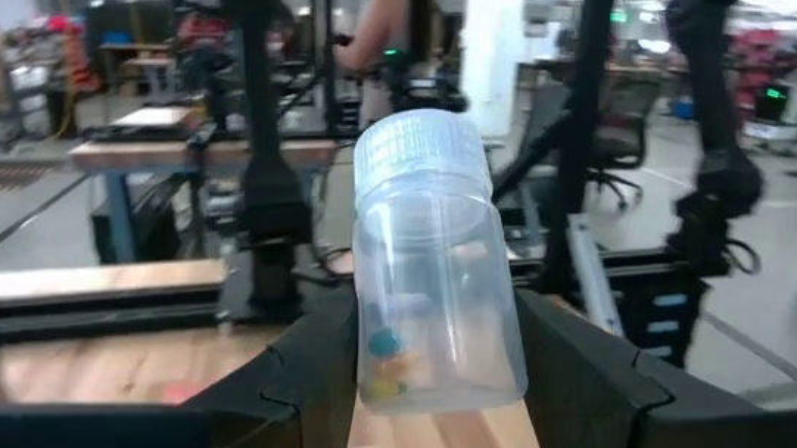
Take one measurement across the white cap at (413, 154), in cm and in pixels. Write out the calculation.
True size: about 3.3 cm
Endpoints: (354, 162), (482, 146)
Apparent size = sqrt((482 - 354)^2 + (162 - 146)^2) = 129 px
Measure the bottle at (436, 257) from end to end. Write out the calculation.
True size: about 7.1 cm
Endpoints: (431, 109), (443, 409)
Apparent size = sqrt((443 - 431)^2 + (409 - 109)^2) = 300 px
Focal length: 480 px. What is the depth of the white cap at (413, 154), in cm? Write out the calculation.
Distance = focal length * true size / apparent size = 480 * 3.3 / 129 = 12.3 cm
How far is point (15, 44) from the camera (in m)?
4.509
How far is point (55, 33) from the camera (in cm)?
465.4
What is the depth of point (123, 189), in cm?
145.6
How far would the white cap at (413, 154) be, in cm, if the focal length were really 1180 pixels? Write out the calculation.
Distance = focal length * true size / apparent size = 1180 * 3.3 / 129 = 30.2 cm
